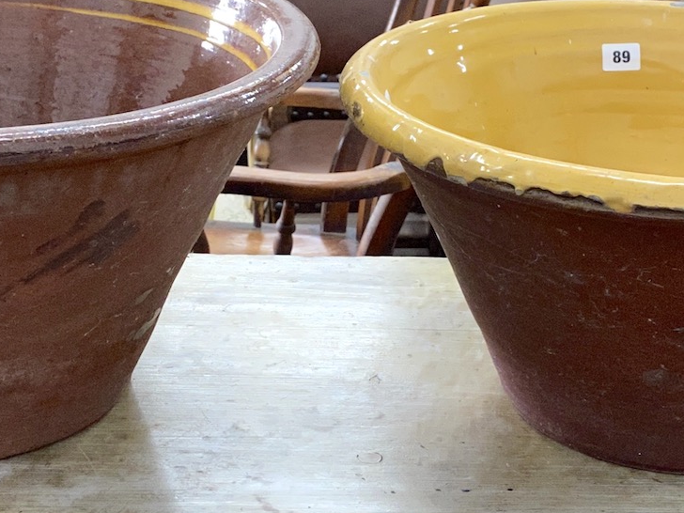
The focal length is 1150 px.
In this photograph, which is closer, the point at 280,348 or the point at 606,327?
the point at 606,327

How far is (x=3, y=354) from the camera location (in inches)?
24.6

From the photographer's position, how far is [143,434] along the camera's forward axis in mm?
736

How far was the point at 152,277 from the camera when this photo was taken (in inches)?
26.2

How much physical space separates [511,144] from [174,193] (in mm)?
314

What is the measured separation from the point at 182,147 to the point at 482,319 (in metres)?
0.24

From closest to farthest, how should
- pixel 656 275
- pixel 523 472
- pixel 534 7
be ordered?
pixel 656 275
pixel 523 472
pixel 534 7

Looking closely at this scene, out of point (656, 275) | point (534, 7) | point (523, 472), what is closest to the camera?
point (656, 275)

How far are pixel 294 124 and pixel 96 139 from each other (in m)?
1.98

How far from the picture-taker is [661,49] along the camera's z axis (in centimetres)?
86

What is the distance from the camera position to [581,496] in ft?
2.28

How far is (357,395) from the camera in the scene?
80cm

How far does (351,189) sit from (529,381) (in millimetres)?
577

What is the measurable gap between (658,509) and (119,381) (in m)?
0.34

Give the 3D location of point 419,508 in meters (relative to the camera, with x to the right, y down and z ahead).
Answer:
(0.04, 0.15, 0.68)

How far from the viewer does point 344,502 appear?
2.22 feet

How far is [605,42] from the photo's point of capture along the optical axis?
2.84 feet

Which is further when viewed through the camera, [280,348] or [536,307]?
[280,348]

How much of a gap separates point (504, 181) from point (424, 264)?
1.47ft

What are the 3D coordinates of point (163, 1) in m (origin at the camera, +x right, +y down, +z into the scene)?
(-0.13, -0.18, 0.80)

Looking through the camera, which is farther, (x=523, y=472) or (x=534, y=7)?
(x=534, y=7)

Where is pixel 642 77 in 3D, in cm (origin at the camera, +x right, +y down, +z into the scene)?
(23, -14, 87)

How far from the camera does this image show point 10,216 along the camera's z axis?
54 centimetres
